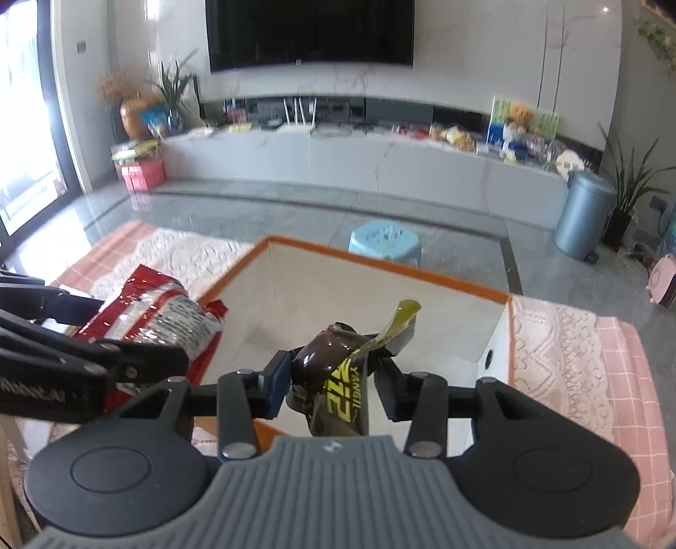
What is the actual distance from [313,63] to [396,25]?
1.598ft

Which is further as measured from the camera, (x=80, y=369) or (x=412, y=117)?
(x=412, y=117)

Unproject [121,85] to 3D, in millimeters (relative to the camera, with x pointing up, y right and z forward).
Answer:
(1486, -1583, 1602)

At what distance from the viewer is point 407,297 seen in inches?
13.36

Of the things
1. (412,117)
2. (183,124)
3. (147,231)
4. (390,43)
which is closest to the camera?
(147,231)

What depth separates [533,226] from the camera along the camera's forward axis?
1.389 m

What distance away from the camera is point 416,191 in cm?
152.4

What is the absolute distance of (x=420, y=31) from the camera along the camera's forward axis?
115.4 cm

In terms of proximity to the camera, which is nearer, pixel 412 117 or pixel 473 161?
pixel 473 161

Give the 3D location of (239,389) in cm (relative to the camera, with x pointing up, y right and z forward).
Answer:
(-3.0, -2.7, 8.6)

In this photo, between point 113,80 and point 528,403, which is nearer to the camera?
point 528,403

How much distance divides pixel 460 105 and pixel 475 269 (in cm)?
91.7

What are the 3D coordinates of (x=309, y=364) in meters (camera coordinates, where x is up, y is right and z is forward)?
(-0.033, -0.010, 0.128)

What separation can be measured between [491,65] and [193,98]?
1817 millimetres

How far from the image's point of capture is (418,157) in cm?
140.5

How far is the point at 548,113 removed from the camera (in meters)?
1.193

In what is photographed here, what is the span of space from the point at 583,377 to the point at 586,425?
0.079 meters

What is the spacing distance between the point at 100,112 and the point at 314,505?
2.887 meters

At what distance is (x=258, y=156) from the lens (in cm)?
164.8

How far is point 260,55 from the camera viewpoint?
1.380m

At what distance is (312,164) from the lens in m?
1.596

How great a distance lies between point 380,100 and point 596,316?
155.6cm

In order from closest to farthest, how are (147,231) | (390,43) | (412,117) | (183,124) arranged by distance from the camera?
(147,231)
(390,43)
(412,117)
(183,124)
